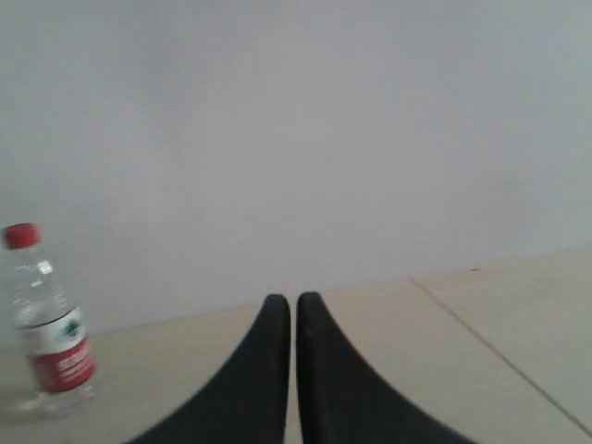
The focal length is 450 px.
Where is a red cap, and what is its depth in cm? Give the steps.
Position in the image: (21, 235)
Edges: (19, 223), (23, 247)
Size in pixels = √((23 - 19)² + (247 - 223)²) = 24 px
Actual size ≈ 2.6 cm
Depth = focal length × actual size / size in pixels = 450 × 2.6 / 24 = 48.8 cm
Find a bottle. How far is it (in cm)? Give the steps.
Position in the image: (48, 323)
Edges: (19, 224), (74, 409)
Size in pixels = √((74 - 19)² + (409 - 224)²) = 193 px
Actual size ≈ 22.6 cm
Depth = focal length × actual size / size in pixels = 450 × 22.6 / 193 = 52.7 cm
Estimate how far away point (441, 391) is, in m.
0.534
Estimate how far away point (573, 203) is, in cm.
83.7
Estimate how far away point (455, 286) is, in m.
0.779
